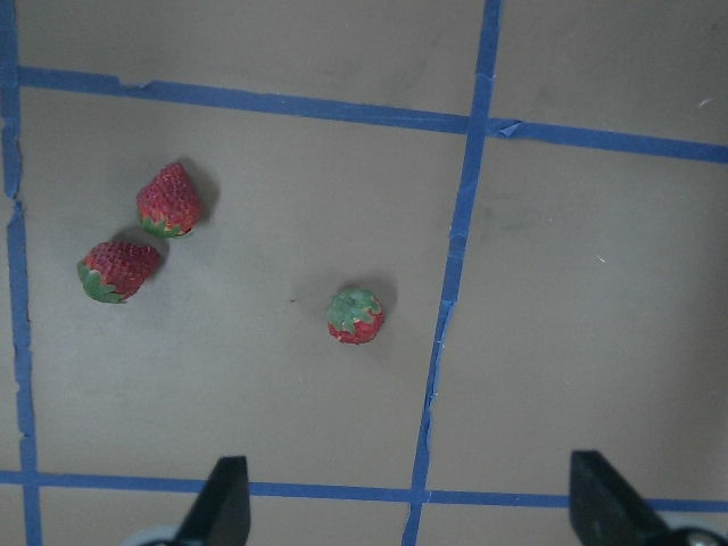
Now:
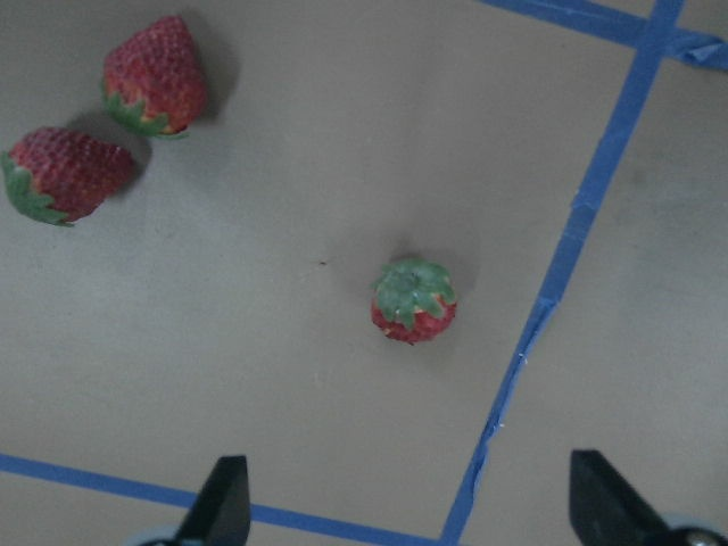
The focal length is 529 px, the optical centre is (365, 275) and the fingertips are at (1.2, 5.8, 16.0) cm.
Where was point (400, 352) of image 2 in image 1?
[356, 353]
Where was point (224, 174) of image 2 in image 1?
[218, 253]
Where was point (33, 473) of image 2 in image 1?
[108, 485]
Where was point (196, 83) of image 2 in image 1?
[194, 202]
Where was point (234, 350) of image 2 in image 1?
[241, 371]
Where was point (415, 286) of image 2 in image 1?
[352, 305]
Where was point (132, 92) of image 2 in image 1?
[157, 215]
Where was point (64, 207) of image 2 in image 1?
[121, 291]
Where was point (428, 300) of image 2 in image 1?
[361, 313]
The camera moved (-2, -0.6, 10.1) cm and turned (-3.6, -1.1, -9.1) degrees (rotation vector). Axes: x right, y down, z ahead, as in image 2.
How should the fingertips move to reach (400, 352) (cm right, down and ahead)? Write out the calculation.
In image 1: (356, 353)
Lens distortion: small
Corrected for the turn = (356, 353) rotated by (3.6, 1.1, 9.1) degrees = (357, 318)
Disparity in x = 357 - 400 = -43 px
Pixels from centre = 357 - 365 = -8 px
Depth = (focal length * move right - pixels from centre * move ahead) / disparity = (529 * (-2) - (-8) * 10.1) / (-43) = (-1058 - (-80.8)) / (-43) = -977.2 / (-43) = 22.7 cm
Right of the camera = (x - centre x) * depth / focal length = (400 - 365) * 22.7 / 529 = 1.5 cm
Down from the camera = (y - centre y) * depth / focal length = (352 - 275) * 22.7 / 529 = 3.3 cm
Offset = (right, down, depth) - fingertips = (1.5, 3.3, 22.7) - (1.2, 5.8, 16.0) = (0.3, -2.5, 6.7) cm
Between the fingers? no
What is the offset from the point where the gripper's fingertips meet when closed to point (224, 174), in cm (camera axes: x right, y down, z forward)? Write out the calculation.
In image 1: (218, 253)
Lens distortion: small
Corrected for the turn = (218, 253) rotated by (3.6, 1.1, 9.1) degrees = (236, 198)
Disparity in y = 198 - 174 = 24 px
Pixels from centre = 198 - 275 = -77 px
Depth = (focal length * move down - pixels from centre * move ahead) / disparity = (529 * (-0.6) - (-77) * 10.1) / 24 = (-317.4 - (-777.7)) / 24 = 460.3 / 24 = 19.2 cm
Right of the camera = (x - centre x) * depth / focal length = (224 - 365) * 19.2 / 529 = -5.1 cm
Down from the camera = (y - centre y) * depth / focal length = (174 - 275) * 19.2 / 529 = -3.7 cm
Offset = (right, down, depth) - fingertips = (-5.1, -3.7, 19.2) - (1.2, 5.8, 16.0) = (-6.3, -9.5, 3.2) cm
Between the fingers? no
